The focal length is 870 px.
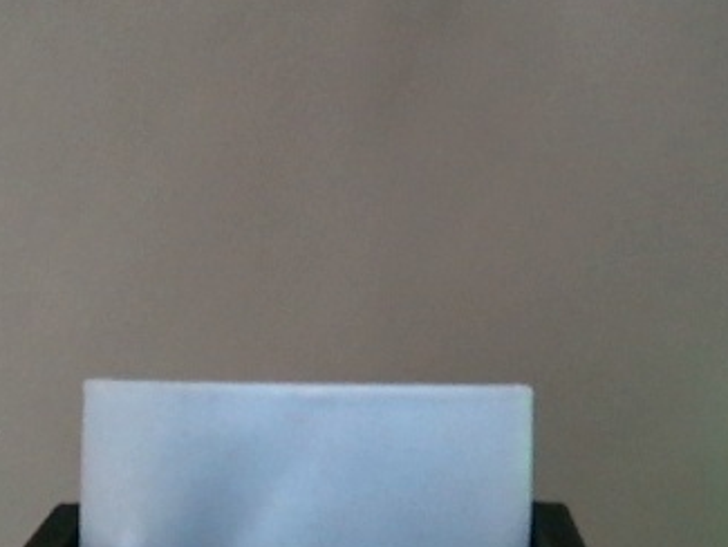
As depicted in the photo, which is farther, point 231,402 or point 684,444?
point 684,444

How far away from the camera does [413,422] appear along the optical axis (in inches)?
4.78

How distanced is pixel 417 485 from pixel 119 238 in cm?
43.9

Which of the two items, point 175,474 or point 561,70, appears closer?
point 175,474

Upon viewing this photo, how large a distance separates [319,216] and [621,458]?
0.875 ft

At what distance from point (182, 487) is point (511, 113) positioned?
441mm

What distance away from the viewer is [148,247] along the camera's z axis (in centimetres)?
53.1

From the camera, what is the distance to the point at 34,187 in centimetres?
51.6

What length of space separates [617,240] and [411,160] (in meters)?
0.143

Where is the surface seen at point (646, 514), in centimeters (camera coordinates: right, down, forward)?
(19.6, 16.7, 61.1)

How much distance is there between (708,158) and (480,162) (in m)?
0.146

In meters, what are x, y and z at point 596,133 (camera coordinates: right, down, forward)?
(0.144, -0.087, 0.534)

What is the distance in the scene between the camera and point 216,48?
50.2 centimetres

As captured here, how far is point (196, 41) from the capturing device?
500 mm

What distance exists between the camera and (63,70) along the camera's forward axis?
498mm

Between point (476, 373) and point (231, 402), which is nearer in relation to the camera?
point (231, 402)

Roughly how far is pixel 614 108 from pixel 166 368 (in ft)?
1.063

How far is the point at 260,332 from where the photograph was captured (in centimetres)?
55.2

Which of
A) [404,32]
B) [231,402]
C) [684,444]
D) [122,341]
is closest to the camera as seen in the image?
[231,402]

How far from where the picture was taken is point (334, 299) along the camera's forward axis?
1.804 ft

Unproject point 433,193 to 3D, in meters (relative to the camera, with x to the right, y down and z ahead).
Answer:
(0.043, -0.049, 0.536)

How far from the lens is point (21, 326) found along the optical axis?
538mm

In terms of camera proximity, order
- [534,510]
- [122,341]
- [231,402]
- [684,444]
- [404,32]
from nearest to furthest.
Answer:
[231,402] → [534,510] → [404,32] → [122,341] → [684,444]
